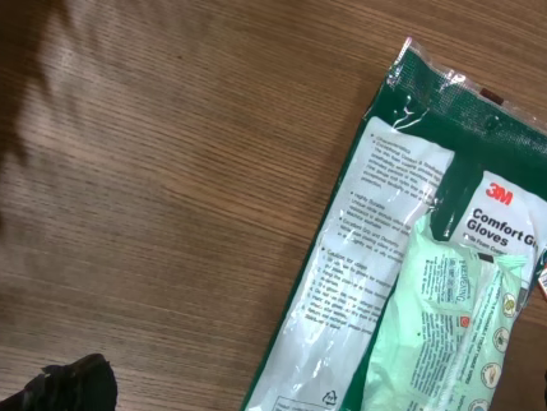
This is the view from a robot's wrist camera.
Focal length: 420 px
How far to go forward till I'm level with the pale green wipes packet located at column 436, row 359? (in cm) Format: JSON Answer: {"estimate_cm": 8.2}
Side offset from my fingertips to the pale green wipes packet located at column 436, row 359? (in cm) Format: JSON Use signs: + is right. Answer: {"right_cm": 5.1}
